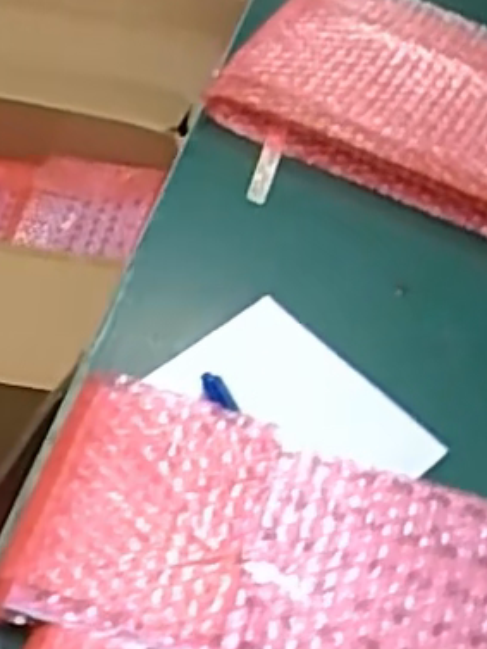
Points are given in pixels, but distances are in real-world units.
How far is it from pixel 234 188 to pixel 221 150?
0.034m

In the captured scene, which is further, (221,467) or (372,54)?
(372,54)

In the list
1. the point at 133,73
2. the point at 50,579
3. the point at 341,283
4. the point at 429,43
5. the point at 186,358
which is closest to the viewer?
the point at 50,579

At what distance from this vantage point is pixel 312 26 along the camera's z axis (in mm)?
757

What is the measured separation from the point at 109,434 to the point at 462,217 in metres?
0.301

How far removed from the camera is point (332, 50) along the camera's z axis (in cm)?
74.6

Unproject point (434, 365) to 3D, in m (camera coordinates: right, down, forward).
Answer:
(0.118, 0.026, 0.646)

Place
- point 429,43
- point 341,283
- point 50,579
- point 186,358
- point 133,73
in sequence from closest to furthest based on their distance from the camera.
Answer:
1. point 50,579
2. point 186,358
3. point 341,283
4. point 429,43
5. point 133,73

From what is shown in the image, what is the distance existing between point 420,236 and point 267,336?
14.4cm

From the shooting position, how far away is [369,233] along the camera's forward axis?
2.285 feet

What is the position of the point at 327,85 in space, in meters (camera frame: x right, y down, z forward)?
(0.057, -0.159, 0.713)

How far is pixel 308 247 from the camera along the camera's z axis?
0.695 meters

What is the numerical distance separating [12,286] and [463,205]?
2.021ft

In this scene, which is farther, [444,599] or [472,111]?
[472,111]

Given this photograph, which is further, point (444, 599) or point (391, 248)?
point (391, 248)

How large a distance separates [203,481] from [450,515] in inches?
4.78

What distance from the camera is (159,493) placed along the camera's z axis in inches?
19.91

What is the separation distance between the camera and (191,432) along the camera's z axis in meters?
0.521

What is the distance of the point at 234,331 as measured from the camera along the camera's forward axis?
2.027 ft

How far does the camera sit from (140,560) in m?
0.487

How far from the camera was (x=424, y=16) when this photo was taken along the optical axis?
778 mm

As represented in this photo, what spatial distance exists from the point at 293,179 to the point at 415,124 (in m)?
0.089

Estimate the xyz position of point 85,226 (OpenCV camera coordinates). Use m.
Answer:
(-0.187, -0.115, 1.254)
